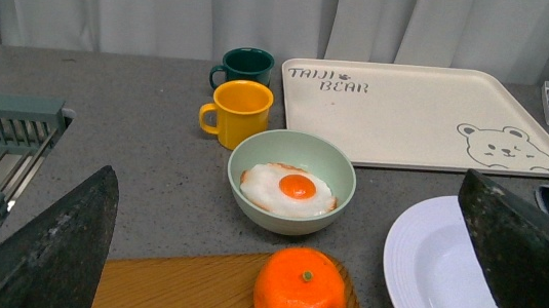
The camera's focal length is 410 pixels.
The lateral correction needed for the orange at column 300, row 303 is to the right.
Depth aside, aligning with the plate at column 440, row 296 needs a move of 16.9 centimeters to the right and 26.9 centimeters down.
In the pointing direction, the distance still to close between the jaws and the plate at column 440, row 296 is 15.9 centimeters.
Along the gripper's pointing direction, the orange at column 300, row 303 lies ahead of the fingertips by 10.9 centimeters.
To line up on the orange at column 300, row 303, the camera view shows the gripper should go down.
